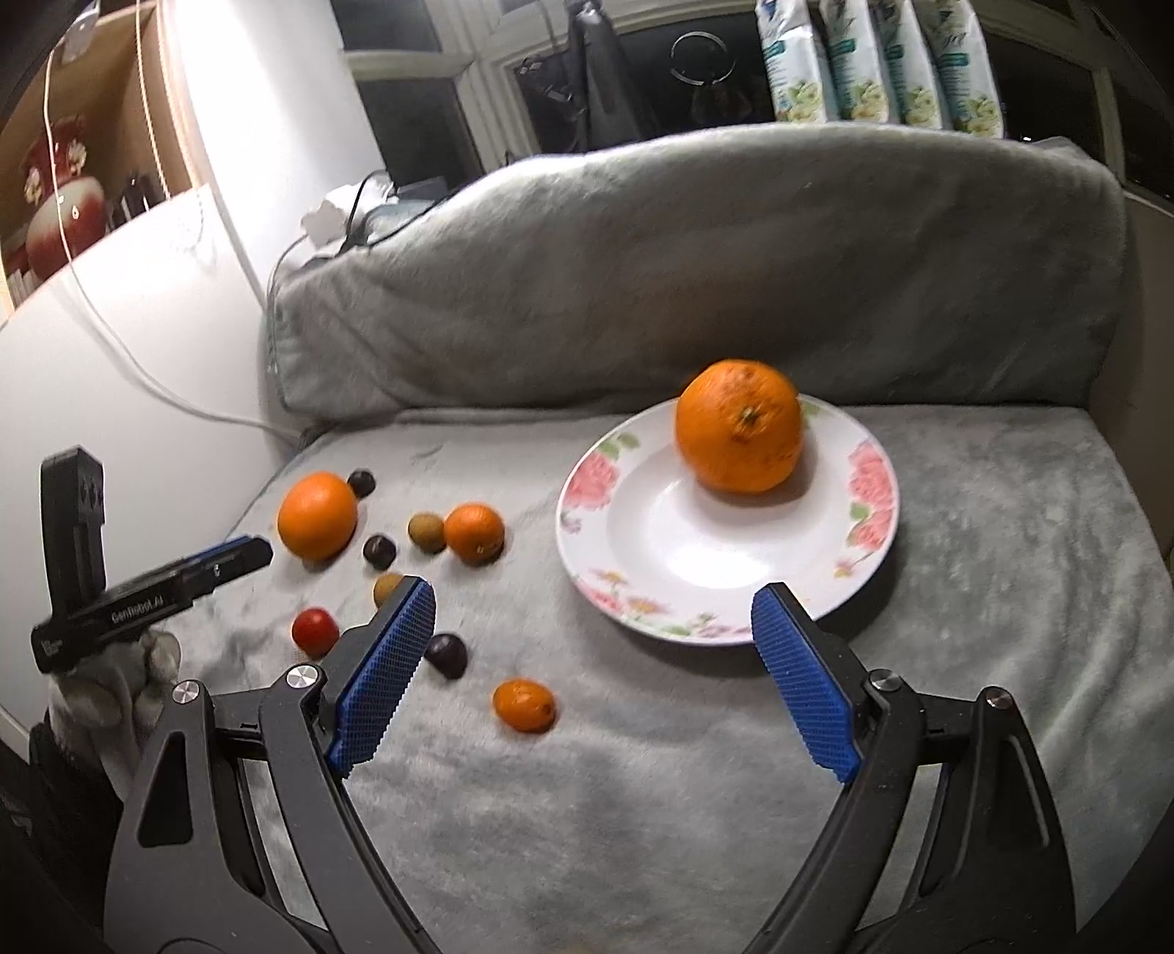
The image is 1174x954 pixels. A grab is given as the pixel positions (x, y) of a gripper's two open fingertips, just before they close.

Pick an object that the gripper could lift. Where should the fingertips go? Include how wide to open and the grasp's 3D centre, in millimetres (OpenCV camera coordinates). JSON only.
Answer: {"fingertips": [[490, 577], [497, 504]], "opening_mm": 62, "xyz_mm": [-59, 46, 272]}

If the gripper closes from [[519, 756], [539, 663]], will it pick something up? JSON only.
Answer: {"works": true}

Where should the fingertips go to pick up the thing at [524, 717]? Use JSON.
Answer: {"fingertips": [[524, 751], [530, 666]]}

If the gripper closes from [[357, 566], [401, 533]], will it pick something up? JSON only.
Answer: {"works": true}

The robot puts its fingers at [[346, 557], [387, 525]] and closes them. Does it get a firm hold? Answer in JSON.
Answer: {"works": false, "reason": "misses"}

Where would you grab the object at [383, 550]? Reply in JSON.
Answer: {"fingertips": [[360, 568], [402, 539]]}

